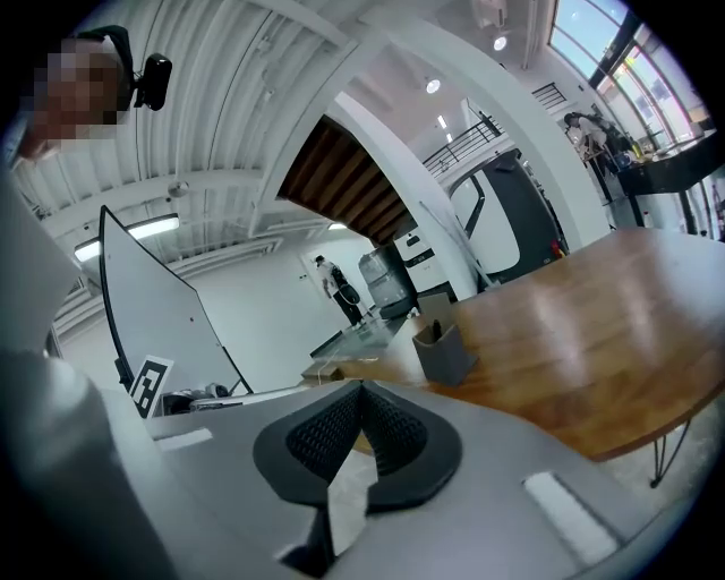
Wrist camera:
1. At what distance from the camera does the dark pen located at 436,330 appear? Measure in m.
0.280 m
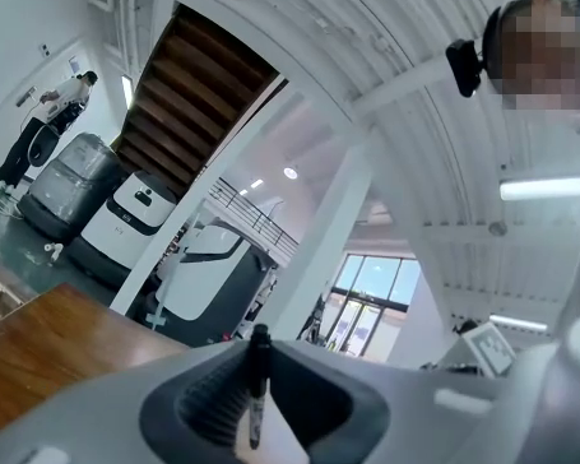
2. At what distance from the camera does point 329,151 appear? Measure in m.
5.701 m
